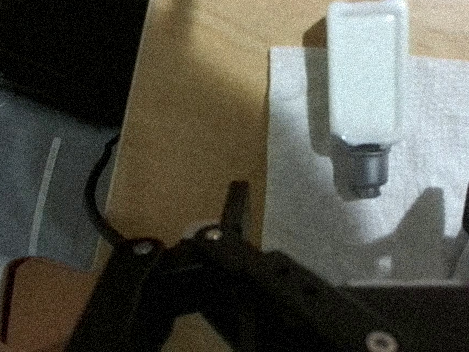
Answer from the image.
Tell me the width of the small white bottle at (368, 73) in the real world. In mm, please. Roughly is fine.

31 millimeters

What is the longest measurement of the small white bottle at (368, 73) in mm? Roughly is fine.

79 millimeters

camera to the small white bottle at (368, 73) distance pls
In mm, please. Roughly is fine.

155 millimeters

